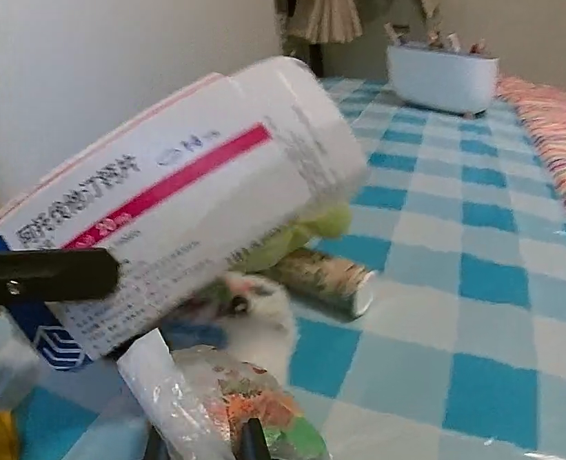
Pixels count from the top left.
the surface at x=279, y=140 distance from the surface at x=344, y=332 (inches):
5.6
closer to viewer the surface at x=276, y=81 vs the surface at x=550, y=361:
surface at x=276, y=81
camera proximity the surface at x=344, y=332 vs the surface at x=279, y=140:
surface at x=279, y=140
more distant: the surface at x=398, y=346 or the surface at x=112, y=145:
surface at x=398, y=346
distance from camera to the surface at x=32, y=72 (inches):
23.3
